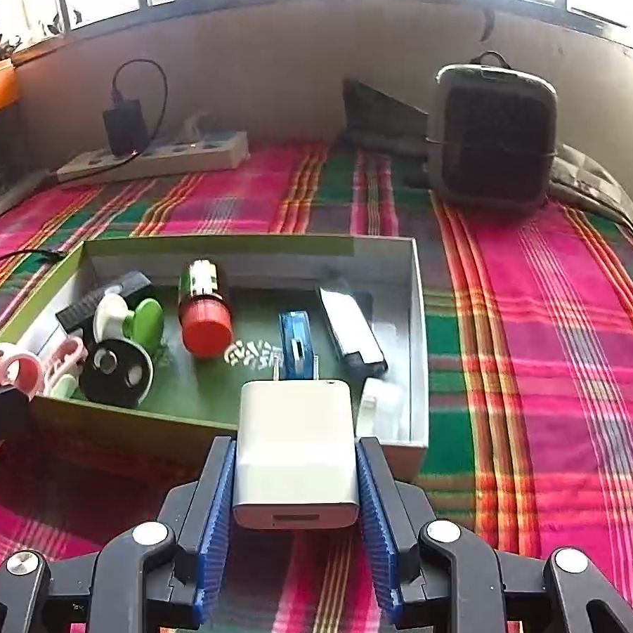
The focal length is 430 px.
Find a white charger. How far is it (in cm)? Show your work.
Pixel: (295, 452)
Edge pixels: (236, 454), (355, 454)
Span in pixels = 355 - 236 = 119 px
True span ≈ 3.1 cm
Distance = focal length · true span / span in pixels = 430 · 3.1 / 119 = 11.2 cm
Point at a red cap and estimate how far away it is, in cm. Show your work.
Pixel: (206, 318)
Edge pixels: (204, 297), (208, 358)
Span in pixels = √((208 - 204)² + (358 - 297)²) = 61 px
True span ≈ 3.3 cm
Distance = focal length · true span / span in pixels = 430 · 3.3 / 61 = 23.3 cm
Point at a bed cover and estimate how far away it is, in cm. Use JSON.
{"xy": [588, 420], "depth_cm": 18.8}
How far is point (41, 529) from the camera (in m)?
0.168
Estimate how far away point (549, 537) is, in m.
0.148
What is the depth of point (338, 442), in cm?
11.1
